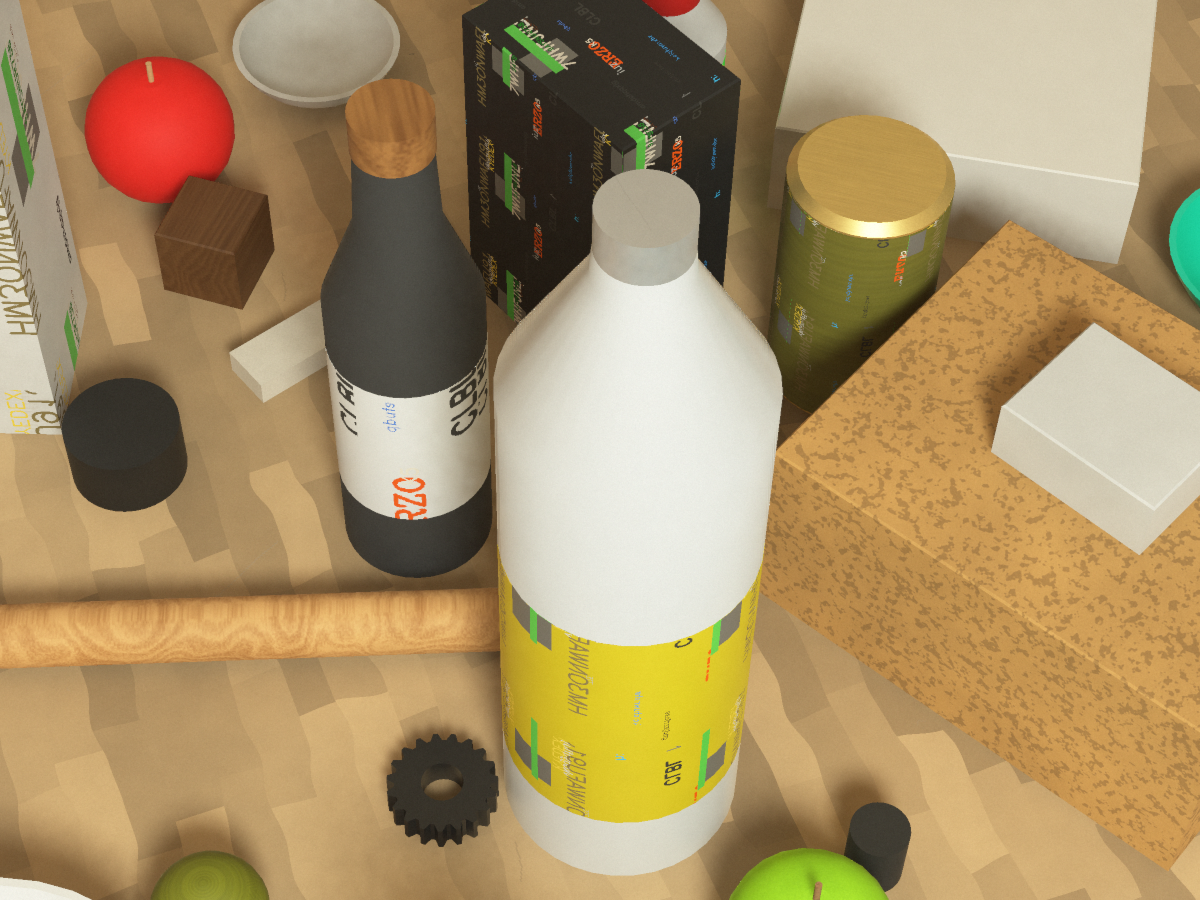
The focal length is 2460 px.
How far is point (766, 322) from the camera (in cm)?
107.0
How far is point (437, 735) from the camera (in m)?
0.93
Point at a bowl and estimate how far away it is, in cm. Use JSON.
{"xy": [315, 49], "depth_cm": 116.3}
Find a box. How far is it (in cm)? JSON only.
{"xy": [1107, 436], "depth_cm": 88.2}
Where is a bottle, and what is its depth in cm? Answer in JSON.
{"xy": [406, 349], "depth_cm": 87.4}
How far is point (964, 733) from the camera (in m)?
0.95
